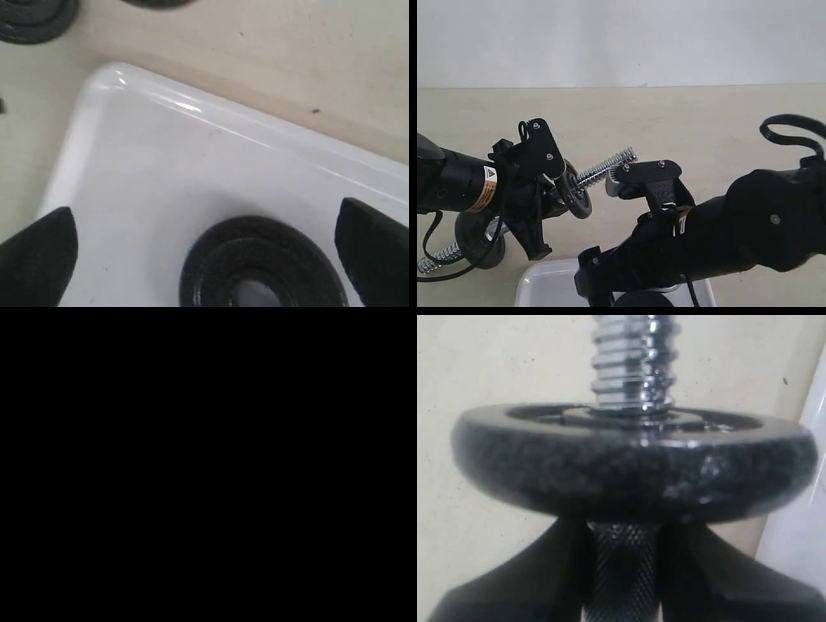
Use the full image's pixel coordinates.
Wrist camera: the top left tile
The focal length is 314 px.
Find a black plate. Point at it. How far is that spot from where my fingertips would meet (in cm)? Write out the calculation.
Where the fingertips would meet: at (207, 228), depth ≈ 12.0 cm
Black plate: at (262, 271), depth ≈ 17.1 cm
Forward = object depth - fingertip depth = 17.1 - 12.0 = 5.1 cm
Right of the fingertips ≈ 3.0 cm
Down from the fingertips ≈ 3.8 cm
Total distance = √(forward² + right² + down²) = √(5.1² + 3.0² + 3.8²) = 7.0 cm
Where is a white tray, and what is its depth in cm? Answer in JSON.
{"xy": [147, 166], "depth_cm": 21.6}
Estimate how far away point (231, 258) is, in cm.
17.8
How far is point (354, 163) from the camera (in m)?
0.170
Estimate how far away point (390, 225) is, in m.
0.095
